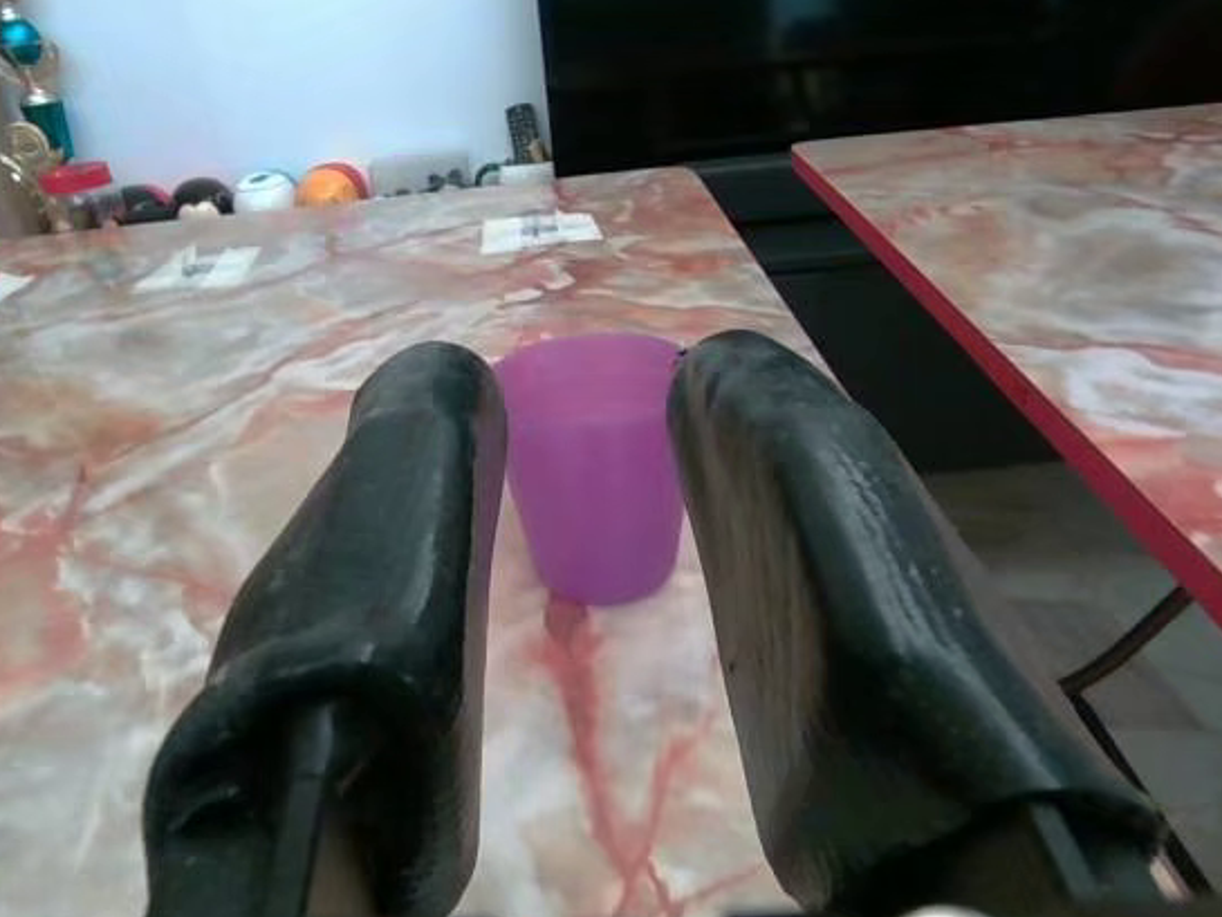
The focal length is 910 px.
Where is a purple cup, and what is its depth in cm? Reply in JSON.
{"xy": [588, 447], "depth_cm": 27.6}
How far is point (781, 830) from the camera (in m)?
0.084
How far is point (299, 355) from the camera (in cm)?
55.4
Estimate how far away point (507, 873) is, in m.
0.232
